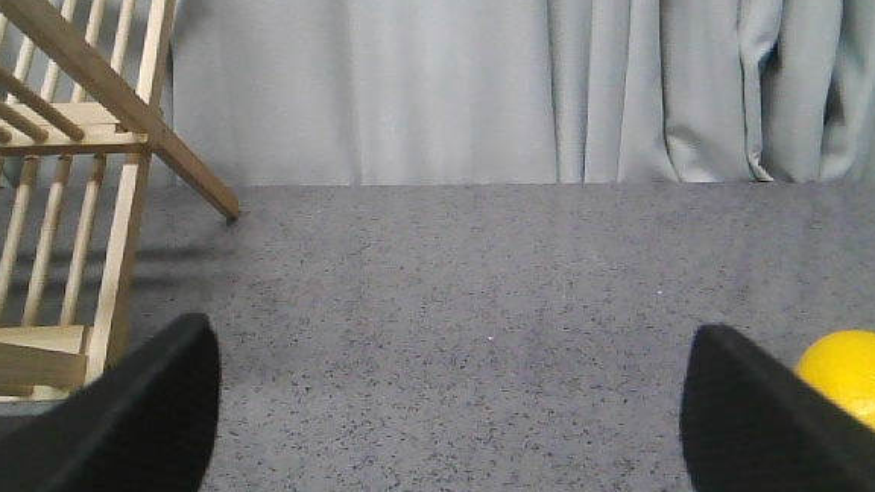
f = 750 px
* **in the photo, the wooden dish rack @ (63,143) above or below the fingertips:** above
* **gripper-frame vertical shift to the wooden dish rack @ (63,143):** 8 cm down
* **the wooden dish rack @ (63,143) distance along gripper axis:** 35 cm
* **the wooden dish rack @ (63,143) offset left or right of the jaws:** 24 cm left
